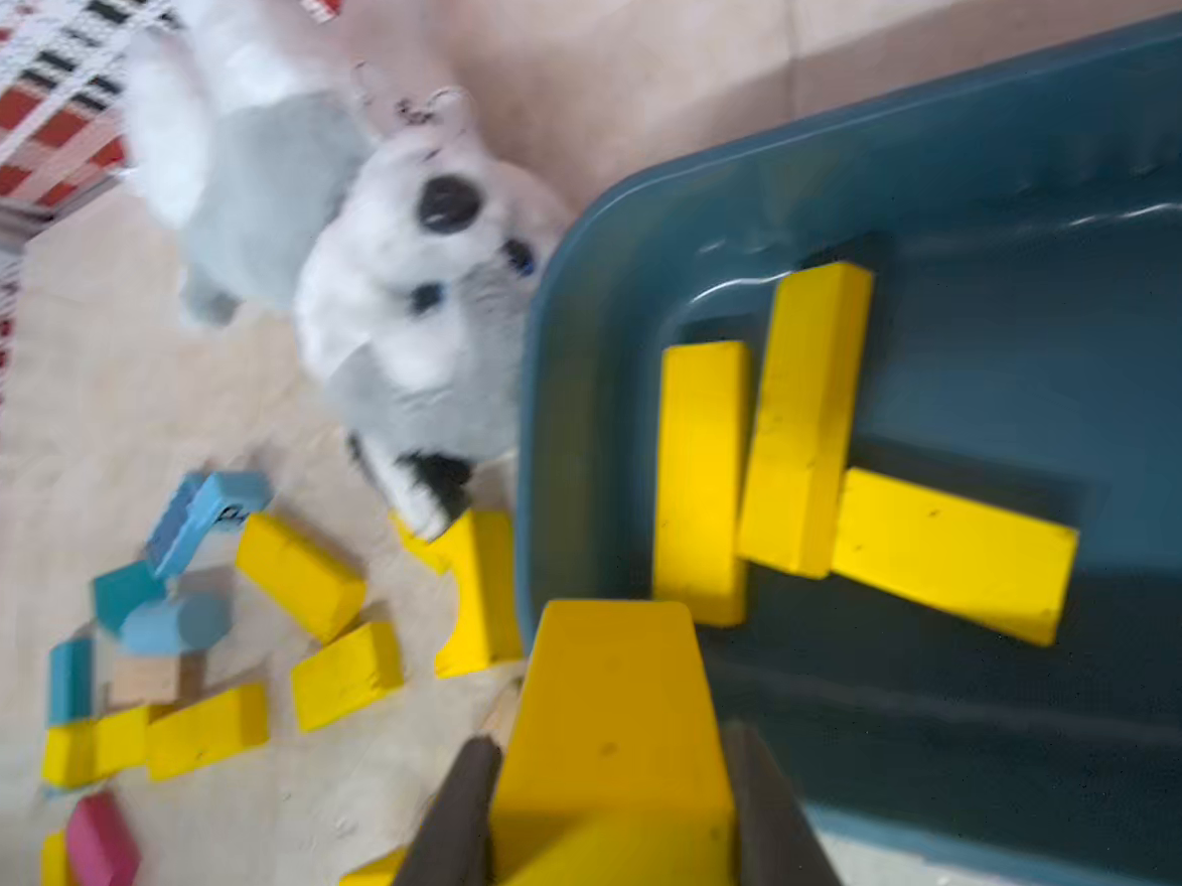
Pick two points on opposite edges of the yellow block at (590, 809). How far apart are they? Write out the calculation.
Physical size ≈ 2.6 cm
Endpoints: (489, 809), (734, 809)
Size in pixels = 734 − 489 = 245 px
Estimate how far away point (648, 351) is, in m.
0.262
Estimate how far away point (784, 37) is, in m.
0.265
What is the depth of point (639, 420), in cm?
26.0
